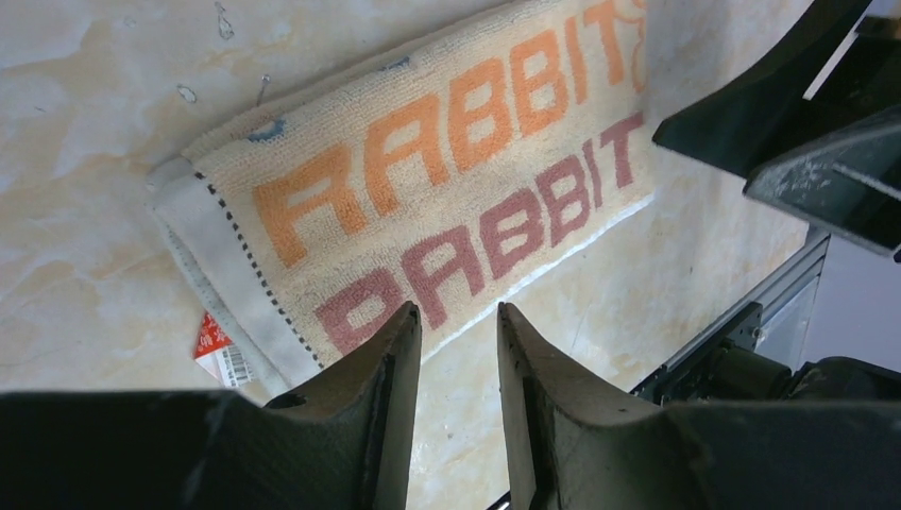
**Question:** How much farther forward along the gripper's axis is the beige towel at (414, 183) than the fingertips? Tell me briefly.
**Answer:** 2.4 in in the pointing direction.

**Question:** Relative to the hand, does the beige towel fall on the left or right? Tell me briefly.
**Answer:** Left, I think.

